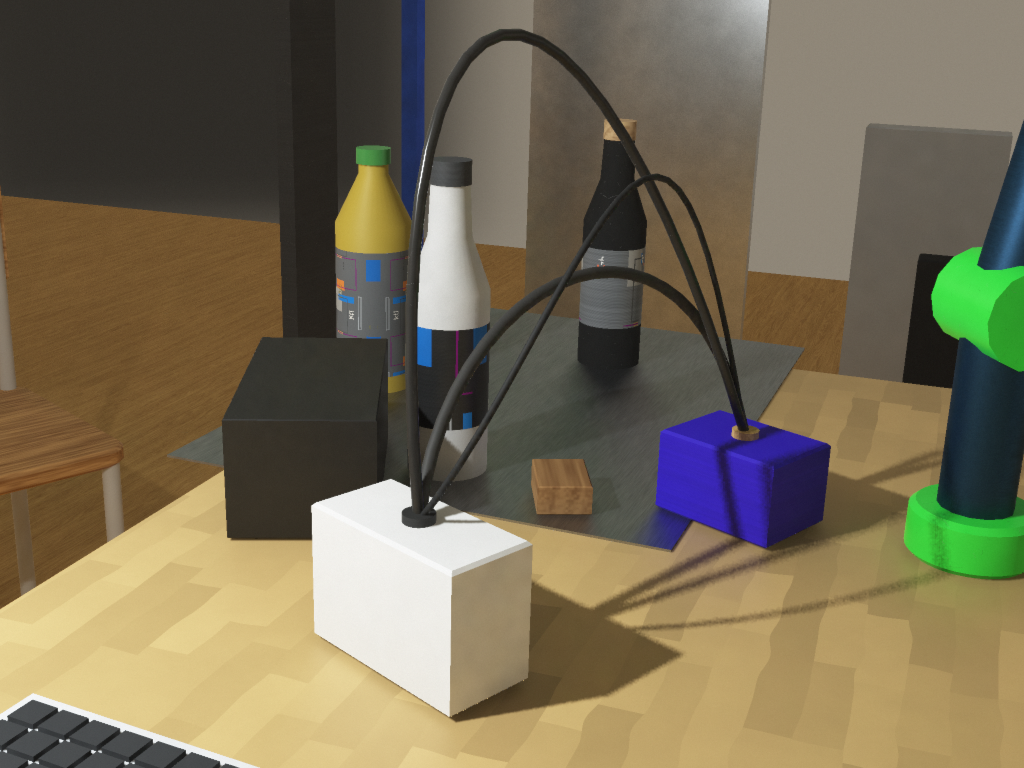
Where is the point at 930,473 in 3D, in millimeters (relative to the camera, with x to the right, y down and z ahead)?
(323, 69, 973)

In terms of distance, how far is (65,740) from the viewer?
1.911 feet

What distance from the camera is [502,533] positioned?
0.65 metres

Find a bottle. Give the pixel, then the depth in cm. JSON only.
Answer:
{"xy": [452, 319], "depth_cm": 88.8}

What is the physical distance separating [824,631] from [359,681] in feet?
0.88

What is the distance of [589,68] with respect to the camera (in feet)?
10.09

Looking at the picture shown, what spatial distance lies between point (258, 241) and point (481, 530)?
530.1 centimetres

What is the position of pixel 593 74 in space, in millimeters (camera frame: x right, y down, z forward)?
(199, -756, 3077)

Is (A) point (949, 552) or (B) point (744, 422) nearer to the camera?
(A) point (949, 552)

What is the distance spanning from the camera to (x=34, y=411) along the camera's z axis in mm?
2133

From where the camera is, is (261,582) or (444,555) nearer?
(444,555)

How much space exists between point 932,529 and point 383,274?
505 millimetres

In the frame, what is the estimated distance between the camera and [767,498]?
2.685ft

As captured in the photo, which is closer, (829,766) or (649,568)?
(829,766)

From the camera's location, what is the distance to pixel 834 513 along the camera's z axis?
0.89m

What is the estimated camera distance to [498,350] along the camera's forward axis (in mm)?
1255

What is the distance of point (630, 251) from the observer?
1.17 metres

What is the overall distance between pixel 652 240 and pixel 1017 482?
237.8 cm
